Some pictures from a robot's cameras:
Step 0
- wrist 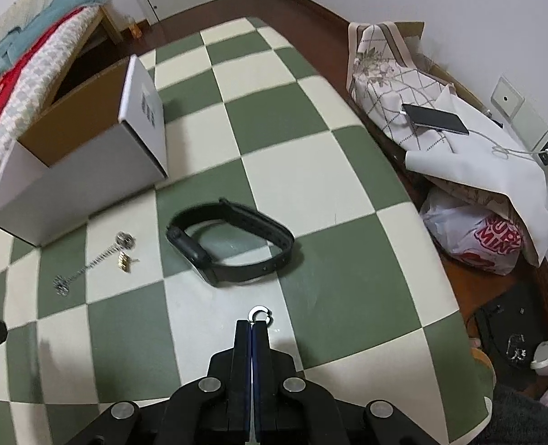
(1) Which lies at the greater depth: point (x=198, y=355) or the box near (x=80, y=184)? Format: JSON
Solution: {"estimate": "box near (x=80, y=184)"}
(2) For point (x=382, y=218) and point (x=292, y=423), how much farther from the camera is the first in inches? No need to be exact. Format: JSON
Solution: {"estimate_in": 5}
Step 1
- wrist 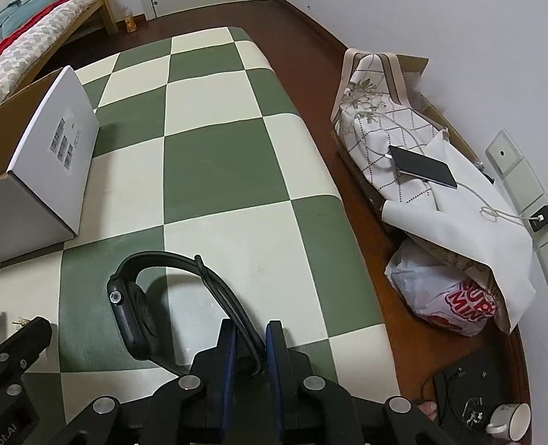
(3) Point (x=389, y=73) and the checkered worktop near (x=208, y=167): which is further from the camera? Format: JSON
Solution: {"estimate": "point (x=389, y=73)"}
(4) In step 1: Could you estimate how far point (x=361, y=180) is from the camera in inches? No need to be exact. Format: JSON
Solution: {"estimate_in": 24}
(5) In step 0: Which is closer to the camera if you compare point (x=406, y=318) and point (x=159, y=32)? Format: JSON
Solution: {"estimate": "point (x=406, y=318)"}
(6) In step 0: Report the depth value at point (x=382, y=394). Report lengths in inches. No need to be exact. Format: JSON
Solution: {"estimate_in": 5}
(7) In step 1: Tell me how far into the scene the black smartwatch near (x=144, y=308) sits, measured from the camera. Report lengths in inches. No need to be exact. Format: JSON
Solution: {"estimate_in": 5}
